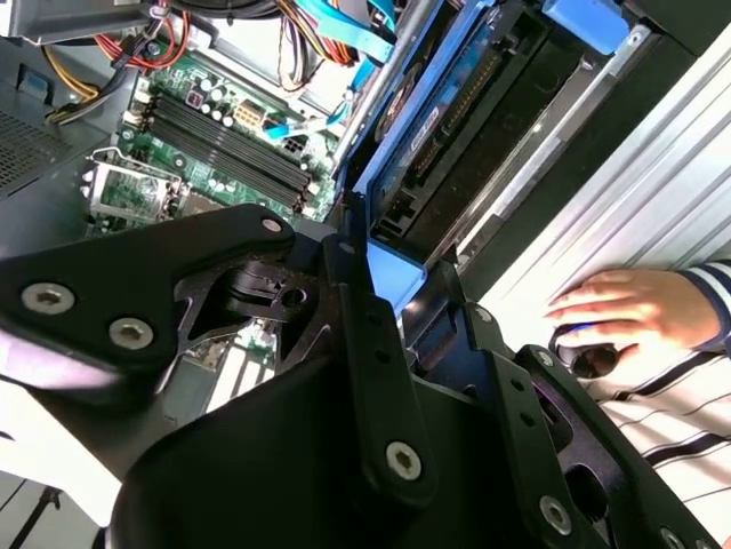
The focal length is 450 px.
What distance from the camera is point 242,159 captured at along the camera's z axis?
1.183 feet

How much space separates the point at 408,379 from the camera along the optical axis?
80 mm

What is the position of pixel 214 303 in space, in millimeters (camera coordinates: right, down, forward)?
(-34, 7, 102)

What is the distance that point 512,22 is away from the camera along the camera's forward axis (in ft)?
0.373

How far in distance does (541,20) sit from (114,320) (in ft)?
0.382

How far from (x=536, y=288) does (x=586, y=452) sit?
372 mm

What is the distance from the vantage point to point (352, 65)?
31.1 centimetres

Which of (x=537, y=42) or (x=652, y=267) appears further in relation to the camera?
(x=652, y=267)

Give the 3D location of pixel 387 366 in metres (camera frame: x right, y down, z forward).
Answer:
(0.004, 0.017, 0.080)

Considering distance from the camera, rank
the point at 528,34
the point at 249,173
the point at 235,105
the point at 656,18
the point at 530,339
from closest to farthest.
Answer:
the point at 528,34
the point at 656,18
the point at 235,105
the point at 249,173
the point at 530,339

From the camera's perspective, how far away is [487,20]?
0.118 m

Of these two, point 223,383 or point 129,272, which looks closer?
point 129,272

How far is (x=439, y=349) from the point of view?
0.401 feet

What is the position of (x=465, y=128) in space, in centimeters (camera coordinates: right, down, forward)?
(2.8, -4.0, 12.5)

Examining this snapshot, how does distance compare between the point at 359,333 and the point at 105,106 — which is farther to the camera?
the point at 105,106

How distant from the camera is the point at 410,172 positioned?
0.131 m

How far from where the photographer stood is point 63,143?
0.330 m

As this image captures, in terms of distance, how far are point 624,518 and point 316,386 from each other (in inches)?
2.49

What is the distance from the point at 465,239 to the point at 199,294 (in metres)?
0.168

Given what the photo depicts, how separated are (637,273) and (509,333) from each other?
13.4 cm

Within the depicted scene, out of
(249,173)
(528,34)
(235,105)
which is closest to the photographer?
(528,34)

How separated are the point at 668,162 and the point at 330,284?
0.392m

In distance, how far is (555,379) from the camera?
111mm
